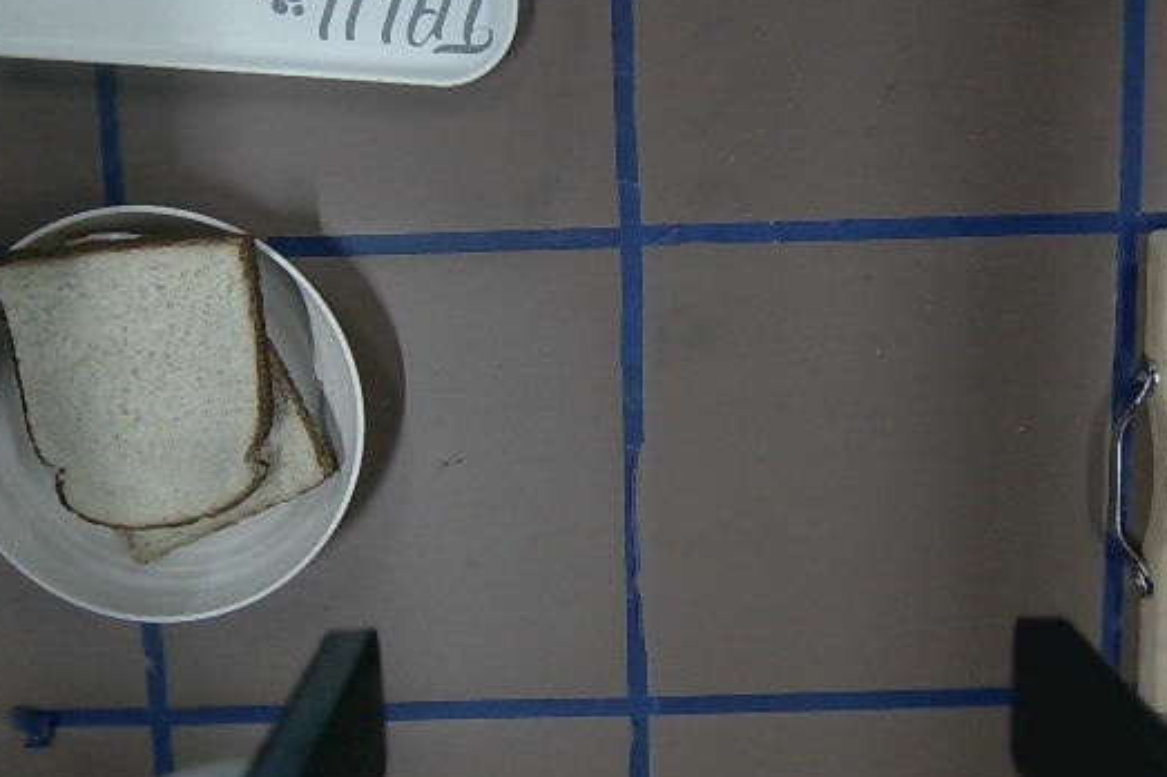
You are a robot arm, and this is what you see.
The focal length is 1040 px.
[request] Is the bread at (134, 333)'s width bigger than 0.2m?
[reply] no
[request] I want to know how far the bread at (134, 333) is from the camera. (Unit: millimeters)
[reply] about 460mm
